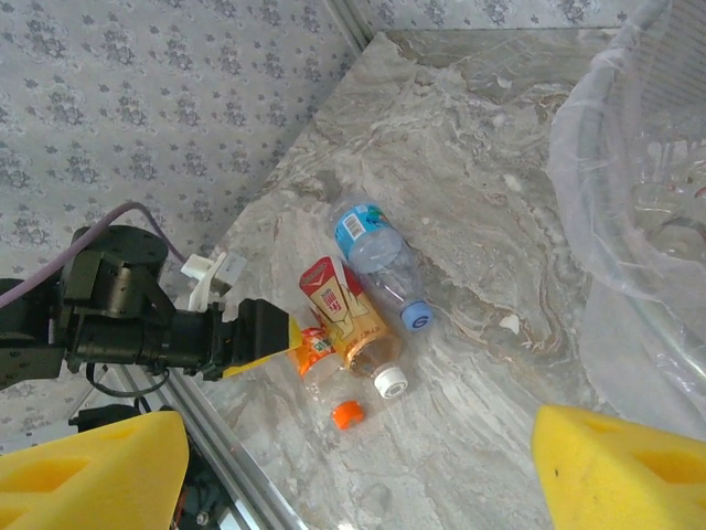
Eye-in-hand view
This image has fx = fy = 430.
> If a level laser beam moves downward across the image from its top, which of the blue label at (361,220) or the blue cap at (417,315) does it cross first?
the blue label
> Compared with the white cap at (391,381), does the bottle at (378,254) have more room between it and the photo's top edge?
no
